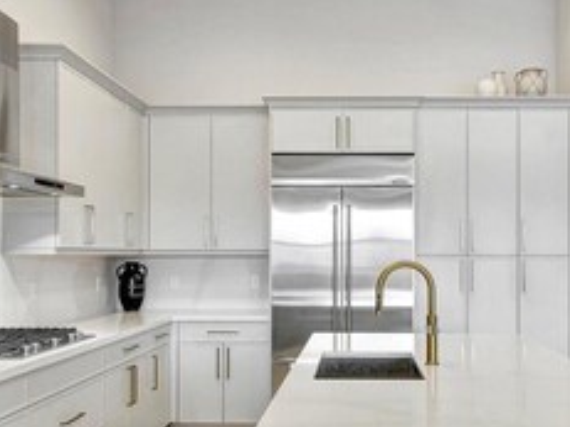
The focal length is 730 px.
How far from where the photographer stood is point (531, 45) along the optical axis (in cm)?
524

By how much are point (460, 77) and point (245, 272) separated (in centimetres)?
213

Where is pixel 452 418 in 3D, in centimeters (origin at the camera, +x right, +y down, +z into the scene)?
(39, 48, 165)

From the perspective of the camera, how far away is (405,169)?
470cm

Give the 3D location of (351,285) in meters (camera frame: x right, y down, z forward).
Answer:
(0.44, 0.47, 4.68)

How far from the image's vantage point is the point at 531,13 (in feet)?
17.2

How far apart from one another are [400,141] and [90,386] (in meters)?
2.46

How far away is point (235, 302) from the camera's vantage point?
17.8 ft

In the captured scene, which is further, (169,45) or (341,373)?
(169,45)

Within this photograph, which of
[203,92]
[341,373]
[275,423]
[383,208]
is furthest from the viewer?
[203,92]

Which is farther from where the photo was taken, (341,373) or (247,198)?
(247,198)

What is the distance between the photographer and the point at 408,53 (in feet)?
17.6

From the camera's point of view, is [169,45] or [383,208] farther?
[169,45]

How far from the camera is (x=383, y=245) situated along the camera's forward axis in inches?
184

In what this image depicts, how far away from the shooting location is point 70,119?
4038 mm

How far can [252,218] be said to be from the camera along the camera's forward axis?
525 cm

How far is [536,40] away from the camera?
5230 millimetres

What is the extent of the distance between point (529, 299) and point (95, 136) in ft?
9.42

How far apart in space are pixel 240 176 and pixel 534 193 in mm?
2022

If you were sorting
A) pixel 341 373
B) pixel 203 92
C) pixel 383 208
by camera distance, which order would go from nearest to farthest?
pixel 341 373 → pixel 383 208 → pixel 203 92

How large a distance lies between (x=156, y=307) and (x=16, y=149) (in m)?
2.19

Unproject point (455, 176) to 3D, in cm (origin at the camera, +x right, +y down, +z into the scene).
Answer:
(114, -24, 476)

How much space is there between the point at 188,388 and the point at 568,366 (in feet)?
10.2
